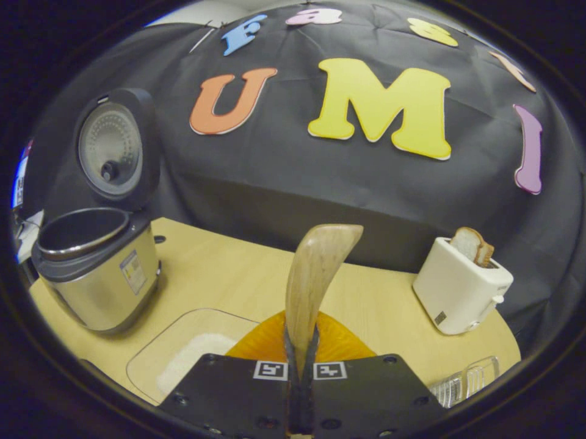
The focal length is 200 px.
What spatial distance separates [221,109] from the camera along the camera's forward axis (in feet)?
1.989

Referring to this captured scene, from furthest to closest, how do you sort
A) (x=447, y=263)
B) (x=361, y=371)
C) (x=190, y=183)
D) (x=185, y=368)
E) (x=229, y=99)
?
(x=190, y=183) → (x=229, y=99) → (x=447, y=263) → (x=185, y=368) → (x=361, y=371)

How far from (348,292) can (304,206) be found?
0.288 metres

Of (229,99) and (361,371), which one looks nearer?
(361,371)

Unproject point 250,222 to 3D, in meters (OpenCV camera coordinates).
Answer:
(-0.135, 0.007, 0.634)

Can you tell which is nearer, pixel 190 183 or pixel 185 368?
pixel 185 368

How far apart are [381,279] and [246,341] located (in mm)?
429

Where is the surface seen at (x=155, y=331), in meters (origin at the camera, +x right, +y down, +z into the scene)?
(-0.210, 0.182, 0.200)

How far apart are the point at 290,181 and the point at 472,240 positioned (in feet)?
1.597

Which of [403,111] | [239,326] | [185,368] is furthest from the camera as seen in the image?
[403,111]

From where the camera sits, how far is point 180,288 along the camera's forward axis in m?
0.320

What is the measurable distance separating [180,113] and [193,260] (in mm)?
752

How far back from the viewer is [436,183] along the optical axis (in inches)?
15.71

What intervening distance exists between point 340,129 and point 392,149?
14.6 cm

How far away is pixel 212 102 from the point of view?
61.6 centimetres

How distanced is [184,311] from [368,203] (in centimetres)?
48.5

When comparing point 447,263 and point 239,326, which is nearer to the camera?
point 239,326

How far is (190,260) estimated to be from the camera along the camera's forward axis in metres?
0.428

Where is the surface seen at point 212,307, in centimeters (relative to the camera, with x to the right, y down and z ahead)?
(-13.9, 16.7, 29.2)

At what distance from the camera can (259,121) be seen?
1.852 ft

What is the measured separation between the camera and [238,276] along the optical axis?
0.402 m

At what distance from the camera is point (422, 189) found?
42.0cm

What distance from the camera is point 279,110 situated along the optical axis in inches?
21.08
